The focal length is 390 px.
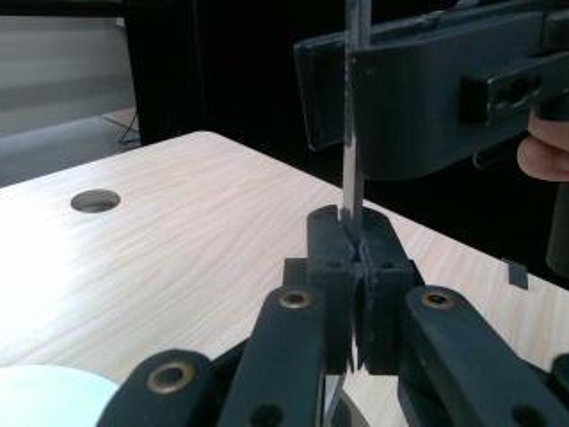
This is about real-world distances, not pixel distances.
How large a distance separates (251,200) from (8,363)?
288 millimetres

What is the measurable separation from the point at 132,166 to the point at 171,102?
3.177ft

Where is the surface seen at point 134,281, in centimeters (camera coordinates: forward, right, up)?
(34.9, -13.2, -6.1)

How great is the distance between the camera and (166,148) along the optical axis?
0.576 metres

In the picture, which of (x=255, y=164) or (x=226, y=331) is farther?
(x=255, y=164)

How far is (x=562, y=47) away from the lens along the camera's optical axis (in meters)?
0.063

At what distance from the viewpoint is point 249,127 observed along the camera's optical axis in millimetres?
1342

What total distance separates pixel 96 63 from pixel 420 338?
5.702ft

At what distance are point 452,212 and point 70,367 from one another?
87.5 centimetres

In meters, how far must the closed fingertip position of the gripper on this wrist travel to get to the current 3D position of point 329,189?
0.430

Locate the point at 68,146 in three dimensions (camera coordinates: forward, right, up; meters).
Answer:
(1.743, -0.943, 0.292)

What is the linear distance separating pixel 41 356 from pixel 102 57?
60.02 inches

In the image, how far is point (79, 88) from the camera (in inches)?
59.29

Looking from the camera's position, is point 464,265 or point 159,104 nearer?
point 464,265

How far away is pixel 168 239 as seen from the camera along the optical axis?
40.5 cm

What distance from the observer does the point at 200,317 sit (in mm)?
325

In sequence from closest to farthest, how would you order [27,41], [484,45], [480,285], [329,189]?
1. [484,45]
2. [480,285]
3. [329,189]
4. [27,41]

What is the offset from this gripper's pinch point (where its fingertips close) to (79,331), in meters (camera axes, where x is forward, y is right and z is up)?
(0.187, -0.171, -0.082)

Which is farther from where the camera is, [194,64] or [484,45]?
[194,64]

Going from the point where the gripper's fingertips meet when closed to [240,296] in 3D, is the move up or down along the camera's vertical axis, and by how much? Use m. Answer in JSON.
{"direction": "down", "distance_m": 0.067}

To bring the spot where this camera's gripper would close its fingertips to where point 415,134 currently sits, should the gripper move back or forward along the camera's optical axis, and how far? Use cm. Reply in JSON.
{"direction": "back", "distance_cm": 5.4}

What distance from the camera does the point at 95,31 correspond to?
4.788 ft

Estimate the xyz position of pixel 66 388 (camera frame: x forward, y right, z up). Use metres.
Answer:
(0.248, -0.136, -0.110)

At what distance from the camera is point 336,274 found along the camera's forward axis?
0.248ft

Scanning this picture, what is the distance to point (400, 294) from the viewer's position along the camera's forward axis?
73 millimetres

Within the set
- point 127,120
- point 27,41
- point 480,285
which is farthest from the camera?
point 127,120

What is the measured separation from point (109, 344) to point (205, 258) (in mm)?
118
